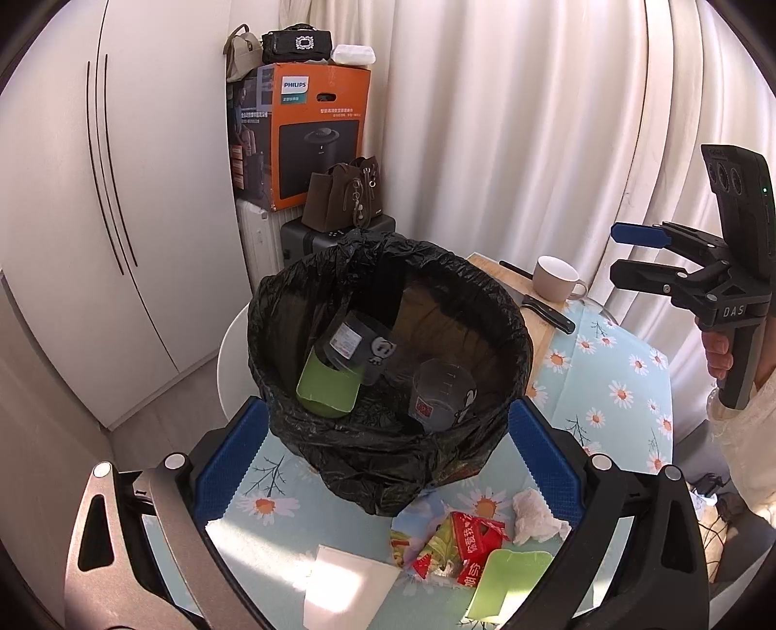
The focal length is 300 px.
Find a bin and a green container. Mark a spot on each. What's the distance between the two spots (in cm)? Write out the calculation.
Bin: at (388, 286), depth: about 36.0 cm
Green container: at (330, 388), depth: about 33.4 cm
Difference in the image plane: about 13.6 cm
Depth difference = 36.0 - 33.4 = 2.6 cm
Distance = sqrt(difference in the image plane^2 + depth difference^2) = sqrt(13.6^2 + 2.6^2) = 13.8 cm
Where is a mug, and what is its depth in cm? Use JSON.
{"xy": [558, 284], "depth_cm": 53.5}
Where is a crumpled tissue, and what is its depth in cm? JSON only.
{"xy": [534, 514], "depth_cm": 24.0}
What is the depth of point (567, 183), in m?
0.736
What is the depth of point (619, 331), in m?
0.548
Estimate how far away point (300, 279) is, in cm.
29.8
